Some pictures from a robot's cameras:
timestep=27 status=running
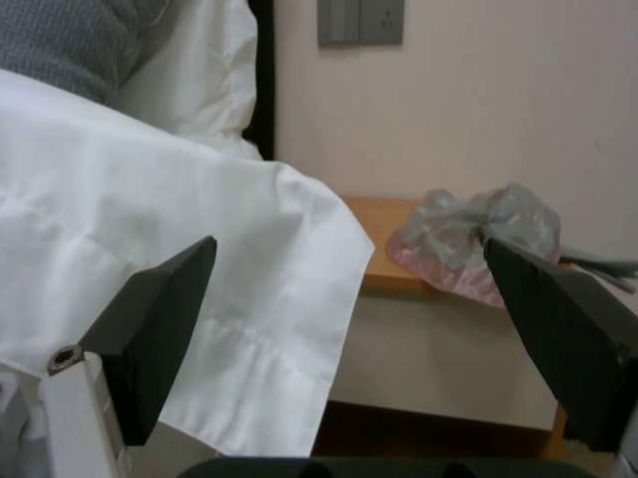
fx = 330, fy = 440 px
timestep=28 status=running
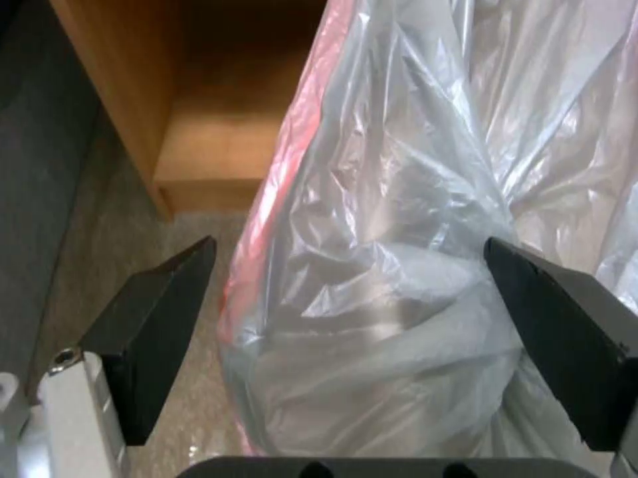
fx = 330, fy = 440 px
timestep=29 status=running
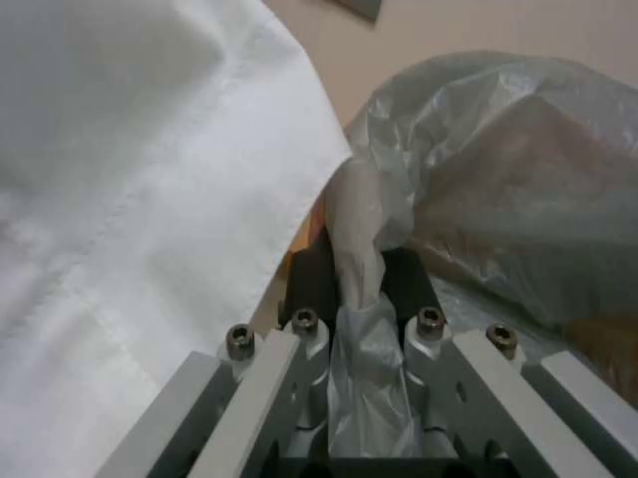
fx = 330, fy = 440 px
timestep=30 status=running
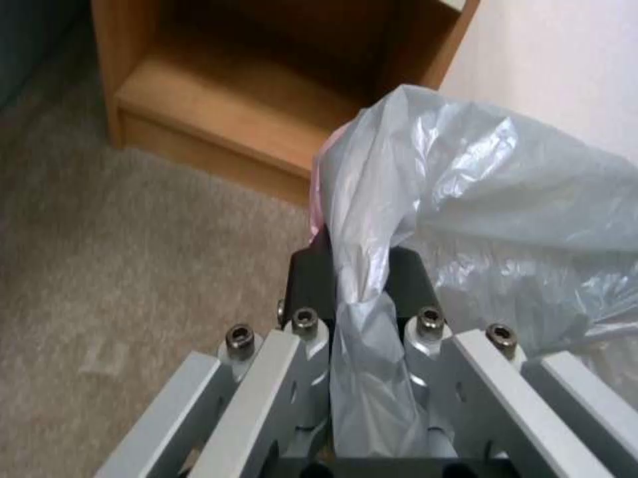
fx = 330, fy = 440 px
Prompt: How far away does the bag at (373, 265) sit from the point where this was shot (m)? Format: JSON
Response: {"estimate_m": 0.104}

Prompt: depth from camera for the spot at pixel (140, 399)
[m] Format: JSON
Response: {"estimate_m": 0.319}

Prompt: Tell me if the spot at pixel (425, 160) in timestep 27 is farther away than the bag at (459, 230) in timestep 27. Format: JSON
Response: {"estimate": true}

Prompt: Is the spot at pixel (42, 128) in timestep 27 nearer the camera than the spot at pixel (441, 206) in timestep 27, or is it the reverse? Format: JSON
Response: {"estimate": "spot at pixel (42, 128) in timestep 27"}

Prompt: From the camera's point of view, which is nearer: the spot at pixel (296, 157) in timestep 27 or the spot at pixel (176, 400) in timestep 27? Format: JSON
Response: {"estimate": "spot at pixel (176, 400) in timestep 27"}

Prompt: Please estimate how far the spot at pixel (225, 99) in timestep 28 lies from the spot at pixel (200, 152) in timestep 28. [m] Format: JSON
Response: {"estimate_m": 0.075}

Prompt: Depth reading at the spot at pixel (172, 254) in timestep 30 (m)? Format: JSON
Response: {"estimate_m": 0.401}

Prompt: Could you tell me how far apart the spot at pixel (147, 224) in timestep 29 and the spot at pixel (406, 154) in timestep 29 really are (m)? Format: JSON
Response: {"estimate_m": 0.082}

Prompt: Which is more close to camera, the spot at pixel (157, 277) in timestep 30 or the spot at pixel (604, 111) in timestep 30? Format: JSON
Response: {"estimate": "spot at pixel (157, 277) in timestep 30"}

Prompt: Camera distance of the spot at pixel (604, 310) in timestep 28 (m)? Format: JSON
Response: {"estimate_m": 0.079}

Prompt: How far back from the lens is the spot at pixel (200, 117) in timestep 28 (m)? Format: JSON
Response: {"estimate_m": 0.447}

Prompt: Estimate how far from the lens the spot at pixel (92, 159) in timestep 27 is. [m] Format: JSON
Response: {"estimate_m": 0.148}

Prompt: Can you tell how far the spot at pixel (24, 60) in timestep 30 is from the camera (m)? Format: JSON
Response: {"estimate_m": 0.444}

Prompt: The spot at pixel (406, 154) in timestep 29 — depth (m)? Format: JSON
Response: {"estimate_m": 0.113}

